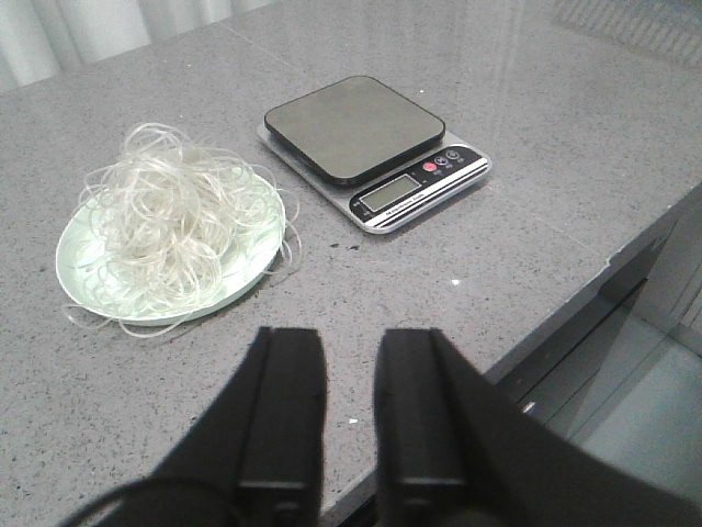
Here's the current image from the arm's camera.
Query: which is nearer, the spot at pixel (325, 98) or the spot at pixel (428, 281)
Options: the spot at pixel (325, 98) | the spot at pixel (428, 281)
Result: the spot at pixel (428, 281)
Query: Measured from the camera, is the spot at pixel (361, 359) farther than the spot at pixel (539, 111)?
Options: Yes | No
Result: No
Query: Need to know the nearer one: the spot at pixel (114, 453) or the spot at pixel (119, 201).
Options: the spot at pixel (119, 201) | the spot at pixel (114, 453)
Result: the spot at pixel (114, 453)
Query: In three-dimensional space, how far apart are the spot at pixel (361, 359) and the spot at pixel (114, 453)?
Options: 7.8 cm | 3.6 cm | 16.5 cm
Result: 16.5 cm
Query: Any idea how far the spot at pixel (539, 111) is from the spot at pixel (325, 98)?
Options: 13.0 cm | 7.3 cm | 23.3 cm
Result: 23.3 cm
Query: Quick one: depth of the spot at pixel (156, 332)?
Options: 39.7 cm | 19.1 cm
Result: 39.7 cm
